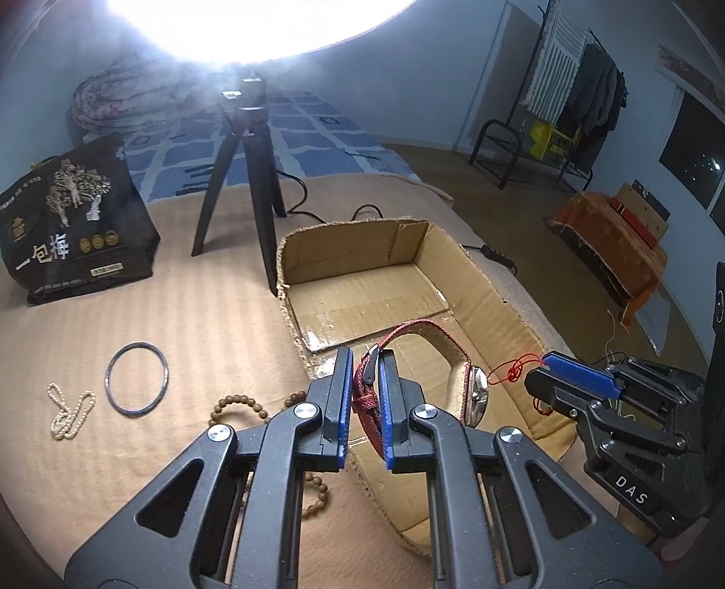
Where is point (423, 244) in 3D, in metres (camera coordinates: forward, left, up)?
(0.313, -0.069, 0.047)

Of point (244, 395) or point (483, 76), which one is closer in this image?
point (244, 395)

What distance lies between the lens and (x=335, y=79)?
3.840ft

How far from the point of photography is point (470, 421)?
11.2 centimetres

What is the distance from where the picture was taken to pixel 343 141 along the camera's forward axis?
0.641 meters

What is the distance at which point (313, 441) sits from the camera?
6.9 cm

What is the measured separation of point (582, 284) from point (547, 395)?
1.309m

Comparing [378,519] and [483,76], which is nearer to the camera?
[378,519]

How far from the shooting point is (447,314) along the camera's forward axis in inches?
11.34

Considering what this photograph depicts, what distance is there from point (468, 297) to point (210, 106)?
0.959m

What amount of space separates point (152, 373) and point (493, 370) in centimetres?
31.9

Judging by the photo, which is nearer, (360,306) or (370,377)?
(370,377)

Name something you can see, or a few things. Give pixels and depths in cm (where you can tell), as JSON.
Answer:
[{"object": "beige blanket", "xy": [204, 318], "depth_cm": 23.8}, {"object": "red cord", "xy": [514, 368]}]

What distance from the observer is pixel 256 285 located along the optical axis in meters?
0.279

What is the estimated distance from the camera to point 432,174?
55.72 inches

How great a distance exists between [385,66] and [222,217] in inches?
57.34

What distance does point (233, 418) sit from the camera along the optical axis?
0.184m

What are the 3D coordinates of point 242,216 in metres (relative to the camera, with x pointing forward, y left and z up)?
(0.350, 0.166, 0.096)
